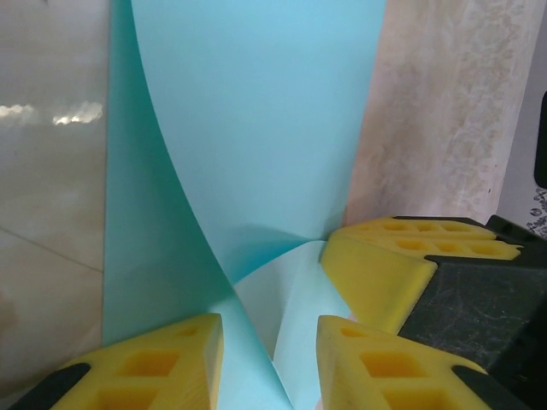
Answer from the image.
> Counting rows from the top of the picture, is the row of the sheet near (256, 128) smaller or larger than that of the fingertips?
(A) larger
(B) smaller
(B) smaller
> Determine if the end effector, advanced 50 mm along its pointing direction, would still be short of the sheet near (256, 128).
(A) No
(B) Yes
(A) No
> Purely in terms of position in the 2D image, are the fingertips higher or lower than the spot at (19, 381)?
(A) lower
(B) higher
(B) higher
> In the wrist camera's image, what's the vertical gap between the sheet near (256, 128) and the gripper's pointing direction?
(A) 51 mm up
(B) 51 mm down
(A) 51 mm up
